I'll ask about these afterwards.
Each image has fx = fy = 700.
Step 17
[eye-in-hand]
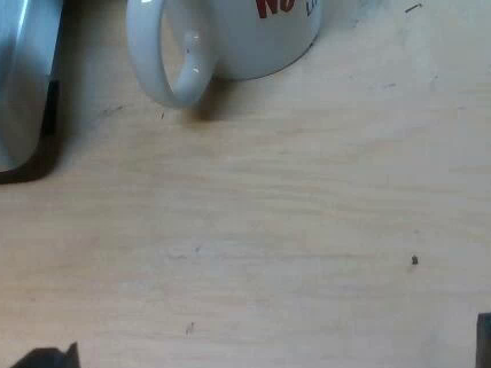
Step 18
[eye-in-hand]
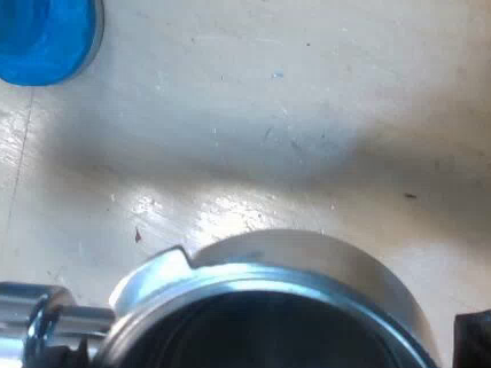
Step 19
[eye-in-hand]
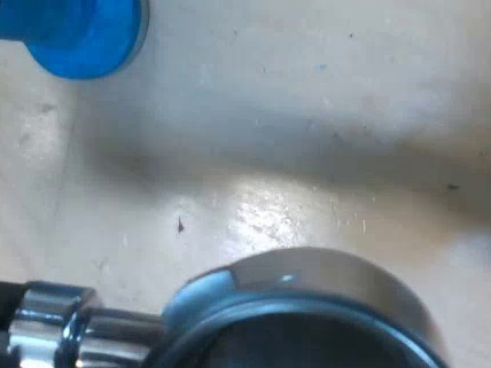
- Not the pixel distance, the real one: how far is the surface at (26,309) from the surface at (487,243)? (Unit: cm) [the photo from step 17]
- Roughly 19.9 cm in a straight line.
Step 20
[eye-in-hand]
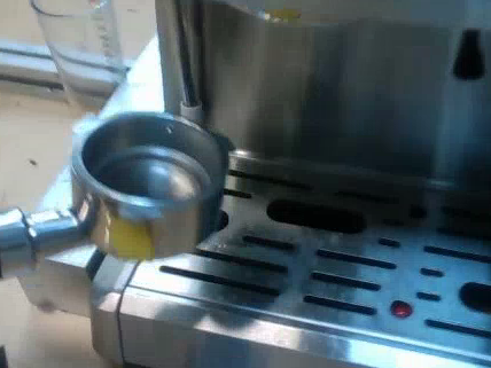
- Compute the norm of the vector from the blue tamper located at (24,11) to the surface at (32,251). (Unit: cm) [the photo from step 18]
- roughly 9.6 cm
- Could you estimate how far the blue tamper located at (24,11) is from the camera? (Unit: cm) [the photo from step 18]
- Looks like 23.3 cm.
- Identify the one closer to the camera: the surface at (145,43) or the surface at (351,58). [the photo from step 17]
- Pretty sure it's the surface at (145,43).
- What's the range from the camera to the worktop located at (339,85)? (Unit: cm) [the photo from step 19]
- Around 24.3 cm.
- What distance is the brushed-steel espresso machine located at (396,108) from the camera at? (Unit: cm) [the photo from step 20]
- 37.7 cm from the camera.
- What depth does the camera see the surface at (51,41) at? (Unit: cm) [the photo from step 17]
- About 35.6 cm.
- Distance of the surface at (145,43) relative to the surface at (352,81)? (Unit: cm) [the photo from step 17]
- Estimated: 10.8 cm.
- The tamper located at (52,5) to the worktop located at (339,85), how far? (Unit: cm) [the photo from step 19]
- ~9.7 cm
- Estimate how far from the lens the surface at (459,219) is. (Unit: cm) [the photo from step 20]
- Close to 38.1 cm.
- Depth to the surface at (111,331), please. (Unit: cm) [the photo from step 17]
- I'd estimate 29.5 cm.
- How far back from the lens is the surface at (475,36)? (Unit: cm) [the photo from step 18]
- I'd estimate 22.4 cm.
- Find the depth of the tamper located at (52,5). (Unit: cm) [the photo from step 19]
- 22.7 cm from the camera.
